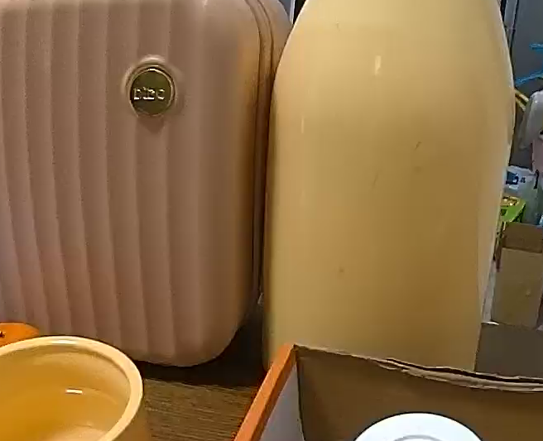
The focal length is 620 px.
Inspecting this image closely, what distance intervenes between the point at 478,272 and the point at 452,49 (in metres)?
0.134

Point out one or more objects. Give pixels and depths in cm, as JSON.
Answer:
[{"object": "box", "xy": [275, 409], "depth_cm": 25.5}]

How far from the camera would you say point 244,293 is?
366mm

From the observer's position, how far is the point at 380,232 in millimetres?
317

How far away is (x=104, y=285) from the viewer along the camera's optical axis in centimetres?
36.0

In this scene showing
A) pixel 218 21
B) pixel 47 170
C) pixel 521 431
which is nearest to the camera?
pixel 521 431

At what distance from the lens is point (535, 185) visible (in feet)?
8.213

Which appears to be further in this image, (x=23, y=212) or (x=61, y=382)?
(x=23, y=212)

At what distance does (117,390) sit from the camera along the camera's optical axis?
0.264 metres

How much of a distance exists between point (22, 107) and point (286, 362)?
8.24 inches

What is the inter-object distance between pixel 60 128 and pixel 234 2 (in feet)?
0.380

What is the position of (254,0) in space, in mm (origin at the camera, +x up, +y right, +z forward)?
(127, -15, 345)

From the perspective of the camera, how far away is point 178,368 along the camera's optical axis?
39.3cm

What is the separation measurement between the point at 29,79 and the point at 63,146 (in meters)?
0.044

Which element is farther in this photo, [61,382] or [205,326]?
[205,326]

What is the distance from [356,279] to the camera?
0.327 m

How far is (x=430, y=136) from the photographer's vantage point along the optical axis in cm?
30.0

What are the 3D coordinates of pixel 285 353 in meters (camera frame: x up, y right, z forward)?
(-0.060, 0.006, 0.278)
